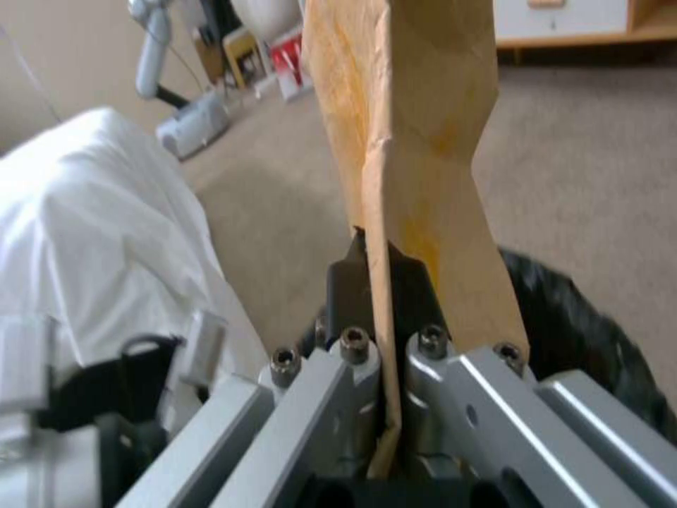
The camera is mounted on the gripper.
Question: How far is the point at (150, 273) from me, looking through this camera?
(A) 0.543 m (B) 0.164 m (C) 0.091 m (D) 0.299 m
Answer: (A) 0.543 m

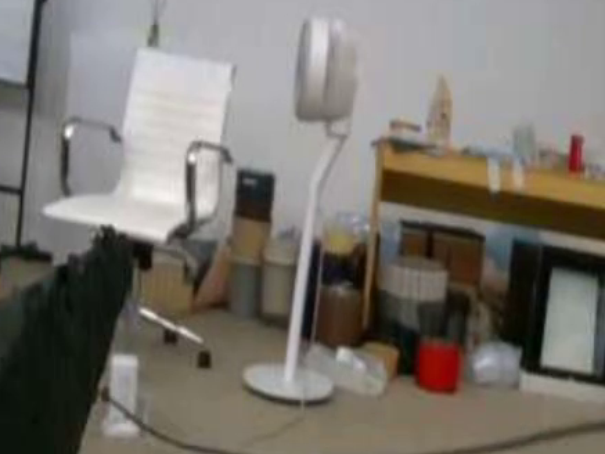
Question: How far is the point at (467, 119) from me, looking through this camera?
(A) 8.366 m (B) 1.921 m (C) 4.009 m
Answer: (C) 4.009 m

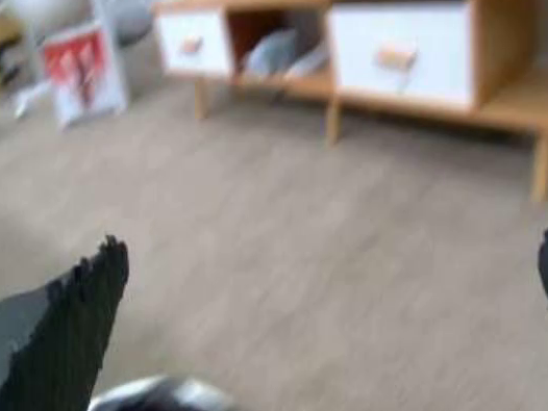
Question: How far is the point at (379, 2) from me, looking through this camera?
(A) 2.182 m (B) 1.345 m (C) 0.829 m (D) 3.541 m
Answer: (B) 1.345 m

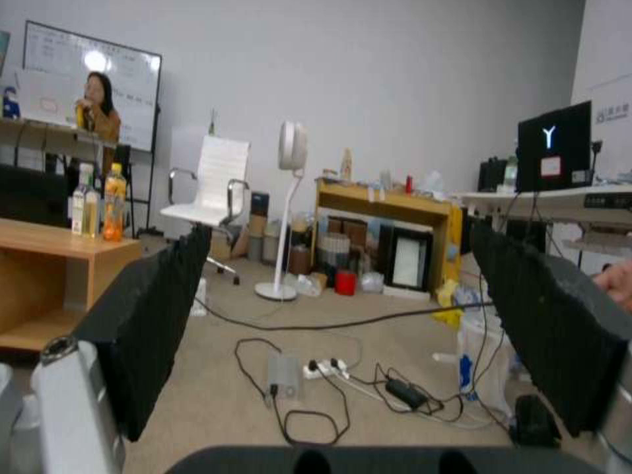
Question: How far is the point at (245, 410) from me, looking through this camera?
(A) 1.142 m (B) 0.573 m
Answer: (A) 1.142 m

